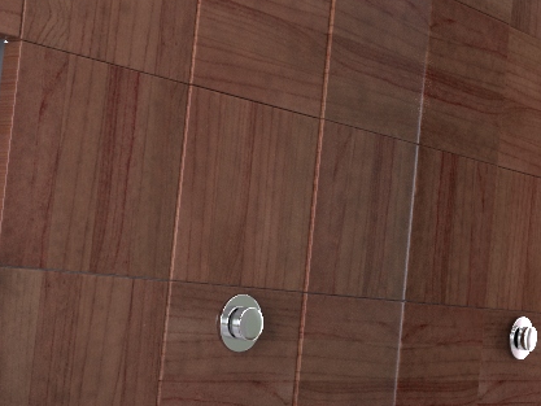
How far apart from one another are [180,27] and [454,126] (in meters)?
0.65

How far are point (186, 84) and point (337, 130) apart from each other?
37 centimetres

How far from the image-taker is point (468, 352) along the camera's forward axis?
7.12 feet

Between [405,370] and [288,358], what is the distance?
32cm

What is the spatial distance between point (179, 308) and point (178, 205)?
0.54ft

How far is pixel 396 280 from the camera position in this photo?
2268 mm

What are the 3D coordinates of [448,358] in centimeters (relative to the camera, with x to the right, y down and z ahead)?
(34, 30, 220)

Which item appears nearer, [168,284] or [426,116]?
[168,284]

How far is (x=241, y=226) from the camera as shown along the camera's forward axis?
1.97 metres

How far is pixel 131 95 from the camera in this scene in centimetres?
180

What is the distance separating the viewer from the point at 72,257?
1.73m

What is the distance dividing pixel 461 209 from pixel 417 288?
0.60 ft

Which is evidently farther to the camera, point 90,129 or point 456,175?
point 456,175

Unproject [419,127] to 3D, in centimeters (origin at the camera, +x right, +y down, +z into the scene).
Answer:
(30, -15, 231)

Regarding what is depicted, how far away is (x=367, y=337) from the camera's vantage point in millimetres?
2207

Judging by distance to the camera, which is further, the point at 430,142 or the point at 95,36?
the point at 430,142

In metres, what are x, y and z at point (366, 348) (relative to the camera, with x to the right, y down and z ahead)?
(0.19, 0.28, 2.20)

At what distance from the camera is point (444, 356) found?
7.25 feet

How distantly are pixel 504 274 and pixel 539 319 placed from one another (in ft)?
0.38

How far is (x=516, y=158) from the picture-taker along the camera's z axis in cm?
215

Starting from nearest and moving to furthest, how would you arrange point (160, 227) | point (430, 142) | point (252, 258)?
point (160, 227) → point (252, 258) → point (430, 142)

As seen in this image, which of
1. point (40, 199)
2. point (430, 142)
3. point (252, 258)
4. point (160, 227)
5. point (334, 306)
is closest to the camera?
point (40, 199)

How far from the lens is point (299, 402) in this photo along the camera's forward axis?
6.79 feet
